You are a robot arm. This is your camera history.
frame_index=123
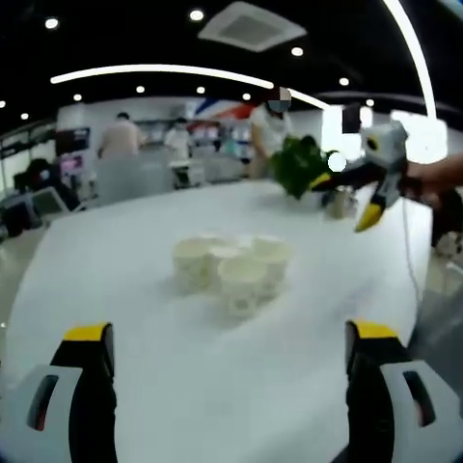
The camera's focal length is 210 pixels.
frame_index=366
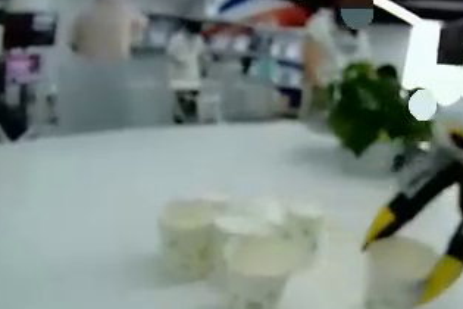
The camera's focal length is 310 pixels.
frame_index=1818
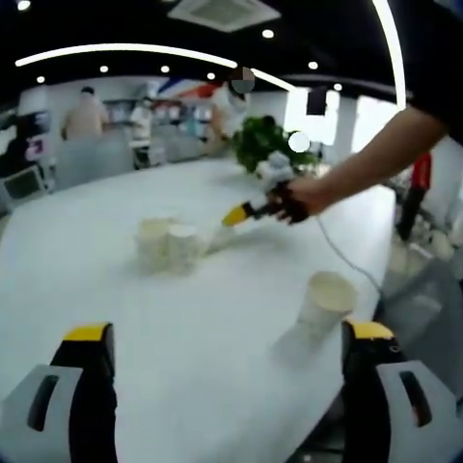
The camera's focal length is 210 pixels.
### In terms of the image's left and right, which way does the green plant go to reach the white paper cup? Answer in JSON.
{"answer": "left"}

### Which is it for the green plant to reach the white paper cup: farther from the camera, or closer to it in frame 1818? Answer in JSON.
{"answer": "closer"}

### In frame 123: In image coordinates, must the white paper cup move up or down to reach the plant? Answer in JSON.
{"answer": "up"}

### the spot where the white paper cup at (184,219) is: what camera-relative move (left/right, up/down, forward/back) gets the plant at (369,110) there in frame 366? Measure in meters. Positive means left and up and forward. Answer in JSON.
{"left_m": 0.362, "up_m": -0.233, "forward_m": -0.371}

